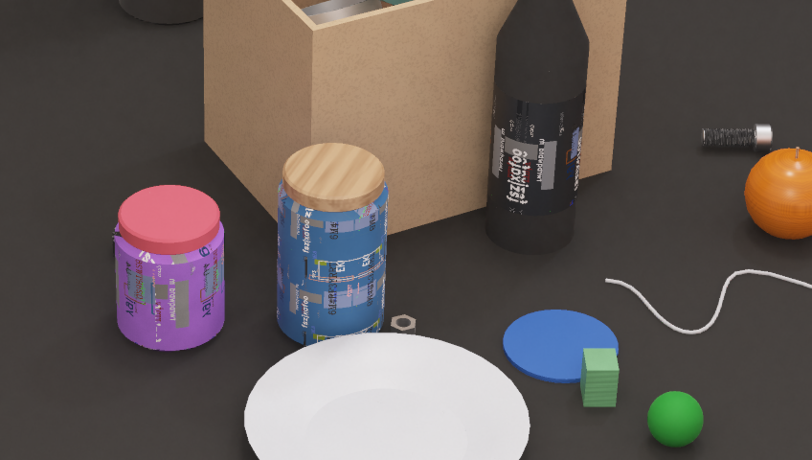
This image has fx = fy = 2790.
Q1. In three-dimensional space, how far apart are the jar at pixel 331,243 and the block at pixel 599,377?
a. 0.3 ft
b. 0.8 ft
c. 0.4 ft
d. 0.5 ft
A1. b

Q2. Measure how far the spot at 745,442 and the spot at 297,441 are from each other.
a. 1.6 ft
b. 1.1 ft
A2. b

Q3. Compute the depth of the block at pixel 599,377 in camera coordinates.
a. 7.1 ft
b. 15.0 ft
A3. a

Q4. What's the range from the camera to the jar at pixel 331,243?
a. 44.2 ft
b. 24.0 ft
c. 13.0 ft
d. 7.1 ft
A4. d

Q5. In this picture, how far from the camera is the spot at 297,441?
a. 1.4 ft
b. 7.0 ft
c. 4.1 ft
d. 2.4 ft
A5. b

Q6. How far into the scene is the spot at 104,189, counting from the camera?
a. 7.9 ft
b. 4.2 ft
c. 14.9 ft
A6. a

